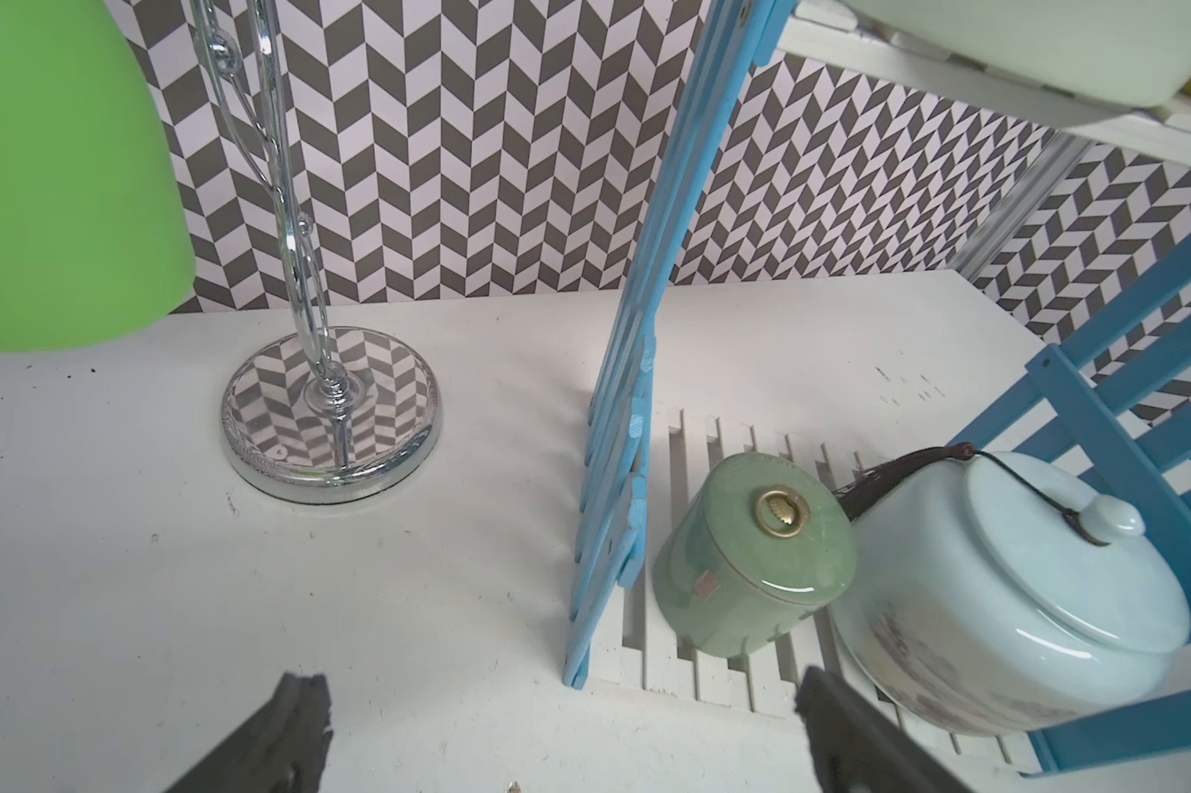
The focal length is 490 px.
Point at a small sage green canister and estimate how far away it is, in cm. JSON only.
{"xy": [757, 560], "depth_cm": 24.0}
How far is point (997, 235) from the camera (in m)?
0.683
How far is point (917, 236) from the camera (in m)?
0.643
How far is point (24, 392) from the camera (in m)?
0.335
